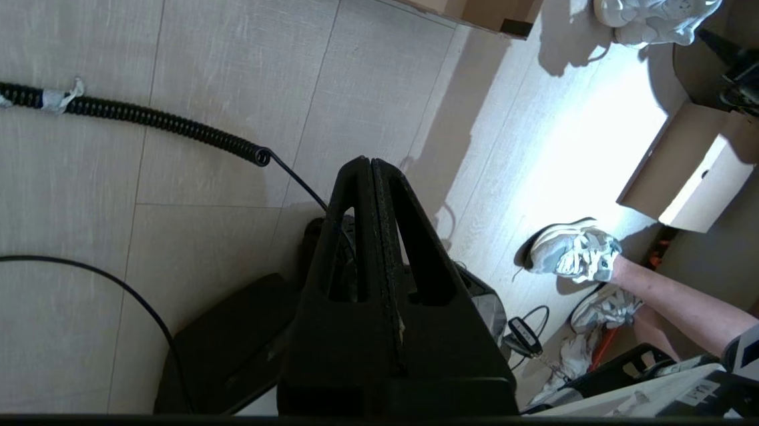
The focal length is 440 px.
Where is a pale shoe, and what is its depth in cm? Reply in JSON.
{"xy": [572, 253], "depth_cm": 99.5}
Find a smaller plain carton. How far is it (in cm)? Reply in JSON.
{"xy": [685, 173], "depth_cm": 100.9}
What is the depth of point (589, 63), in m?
0.832
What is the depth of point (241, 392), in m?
0.462
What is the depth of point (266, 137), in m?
0.591
